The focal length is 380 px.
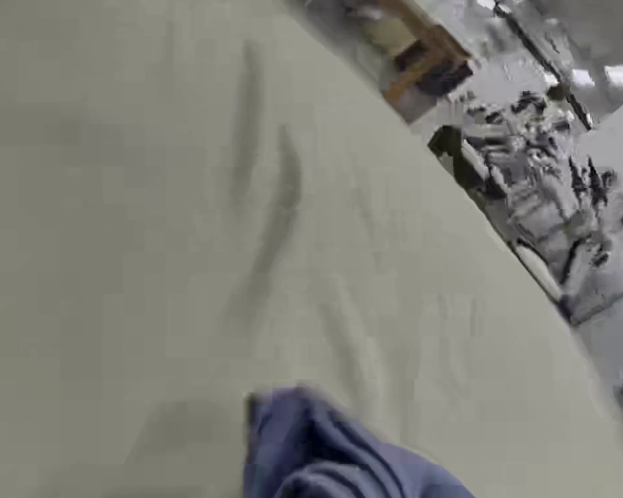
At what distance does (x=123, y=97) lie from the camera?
241 millimetres

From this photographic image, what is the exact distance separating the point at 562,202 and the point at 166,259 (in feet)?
13.28

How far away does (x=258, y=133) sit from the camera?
335 millimetres

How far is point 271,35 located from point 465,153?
3254 mm

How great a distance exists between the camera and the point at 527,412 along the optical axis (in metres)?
0.35

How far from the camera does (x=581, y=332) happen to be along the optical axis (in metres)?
2.81

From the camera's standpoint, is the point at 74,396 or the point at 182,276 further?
the point at 182,276

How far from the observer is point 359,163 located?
475mm

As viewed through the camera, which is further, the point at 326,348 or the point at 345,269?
the point at 345,269

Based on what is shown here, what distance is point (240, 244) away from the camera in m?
0.23

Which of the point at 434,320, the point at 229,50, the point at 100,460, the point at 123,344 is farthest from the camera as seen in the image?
the point at 229,50

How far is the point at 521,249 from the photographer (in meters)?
2.36

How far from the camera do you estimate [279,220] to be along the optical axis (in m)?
0.27

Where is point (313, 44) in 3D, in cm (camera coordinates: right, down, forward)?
(-1.8, -44.6, 76.7)

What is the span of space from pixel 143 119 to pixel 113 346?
164 millimetres

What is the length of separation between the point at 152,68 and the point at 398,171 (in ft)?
1.31

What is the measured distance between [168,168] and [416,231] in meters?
0.32

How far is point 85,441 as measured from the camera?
4.35 inches

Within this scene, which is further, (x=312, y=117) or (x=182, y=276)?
(x=312, y=117)

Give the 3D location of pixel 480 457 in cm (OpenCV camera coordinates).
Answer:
(12.8, 16.0, 24.0)

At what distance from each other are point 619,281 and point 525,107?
1.96 metres

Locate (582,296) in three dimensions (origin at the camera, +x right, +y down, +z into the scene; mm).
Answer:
(2729, 370, 3139)

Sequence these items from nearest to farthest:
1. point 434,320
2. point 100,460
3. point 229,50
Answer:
1. point 100,460
2. point 434,320
3. point 229,50
